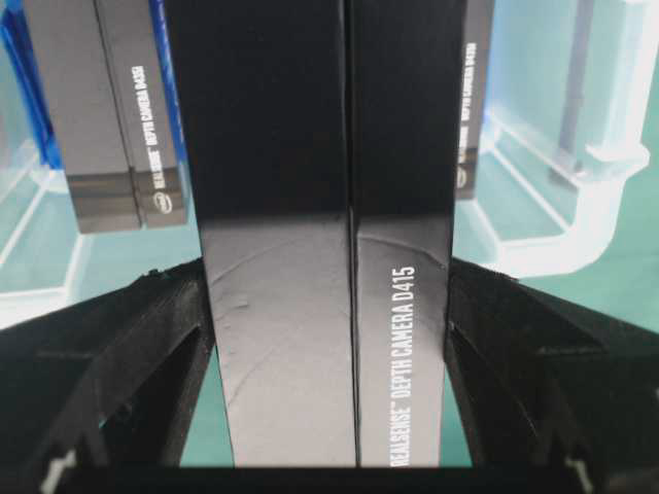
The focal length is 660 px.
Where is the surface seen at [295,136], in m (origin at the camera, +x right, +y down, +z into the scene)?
(-0.005, -0.020, 0.122)

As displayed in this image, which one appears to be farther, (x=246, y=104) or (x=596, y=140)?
(x=596, y=140)

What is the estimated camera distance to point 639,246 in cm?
52.1

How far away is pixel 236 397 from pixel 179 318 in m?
0.03

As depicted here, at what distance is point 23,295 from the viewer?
0.30m

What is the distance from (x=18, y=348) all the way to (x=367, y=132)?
7.0 centimetres

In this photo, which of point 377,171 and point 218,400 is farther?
point 218,400

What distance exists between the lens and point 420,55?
11.7 cm

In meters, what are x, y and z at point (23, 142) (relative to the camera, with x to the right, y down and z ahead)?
(-0.171, -0.057, 0.376)

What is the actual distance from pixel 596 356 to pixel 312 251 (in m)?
0.06

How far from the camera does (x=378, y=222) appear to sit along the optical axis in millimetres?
132

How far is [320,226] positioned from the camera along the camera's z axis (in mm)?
131

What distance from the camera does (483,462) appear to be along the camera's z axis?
0.415 feet

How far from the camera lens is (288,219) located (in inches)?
5.13

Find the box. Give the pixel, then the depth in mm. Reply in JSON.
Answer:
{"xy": [320, 206], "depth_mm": 129}

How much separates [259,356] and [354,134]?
54 mm

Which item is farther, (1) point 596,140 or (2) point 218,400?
(2) point 218,400

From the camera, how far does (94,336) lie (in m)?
0.10
